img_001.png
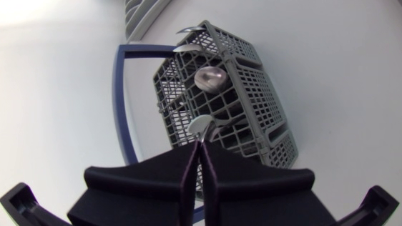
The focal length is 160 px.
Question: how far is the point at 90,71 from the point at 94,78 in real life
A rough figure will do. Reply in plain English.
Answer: Around 4 centimeters.

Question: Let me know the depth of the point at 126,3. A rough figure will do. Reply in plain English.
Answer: Roughly 57 centimeters from the viewpoint.

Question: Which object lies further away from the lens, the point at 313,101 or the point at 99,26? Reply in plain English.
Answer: The point at 99,26 is further away.

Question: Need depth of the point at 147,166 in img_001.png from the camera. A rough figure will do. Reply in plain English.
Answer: I'd estimate 5 centimeters.

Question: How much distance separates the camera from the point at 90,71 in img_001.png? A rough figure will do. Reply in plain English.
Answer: 60 centimeters, roughly.

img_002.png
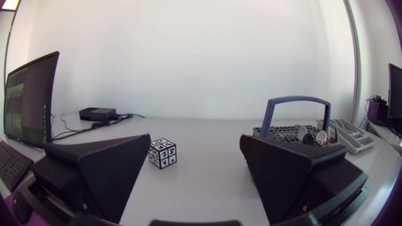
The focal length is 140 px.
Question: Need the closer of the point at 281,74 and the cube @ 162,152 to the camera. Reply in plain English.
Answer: The cube @ 162,152 is in front.

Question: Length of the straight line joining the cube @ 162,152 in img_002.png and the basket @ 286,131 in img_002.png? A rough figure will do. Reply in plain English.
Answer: Around 33 centimeters, point to point.

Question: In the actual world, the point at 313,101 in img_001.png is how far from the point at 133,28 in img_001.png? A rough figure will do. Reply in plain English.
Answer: The distance is about 65 centimeters.

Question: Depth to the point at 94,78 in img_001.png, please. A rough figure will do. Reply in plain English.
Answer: Somewhere near 61 centimeters.

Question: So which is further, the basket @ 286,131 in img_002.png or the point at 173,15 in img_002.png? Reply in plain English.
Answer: The point at 173,15 in img_002.png, I'd say.

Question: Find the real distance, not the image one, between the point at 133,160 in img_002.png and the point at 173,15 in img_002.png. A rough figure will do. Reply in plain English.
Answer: Close to 84 centimeters.

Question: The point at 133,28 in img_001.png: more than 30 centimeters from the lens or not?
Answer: yes

